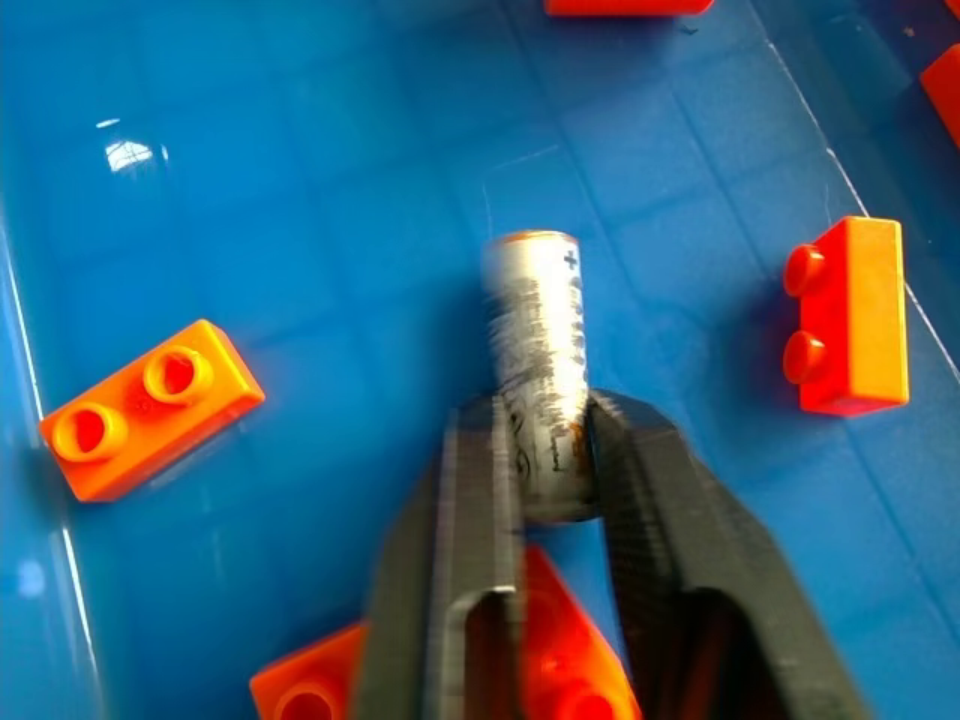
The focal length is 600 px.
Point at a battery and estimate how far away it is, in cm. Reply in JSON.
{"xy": [537, 338], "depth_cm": 9.5}
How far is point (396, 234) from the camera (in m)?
0.112
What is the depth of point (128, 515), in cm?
9.8
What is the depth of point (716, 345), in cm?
10.8
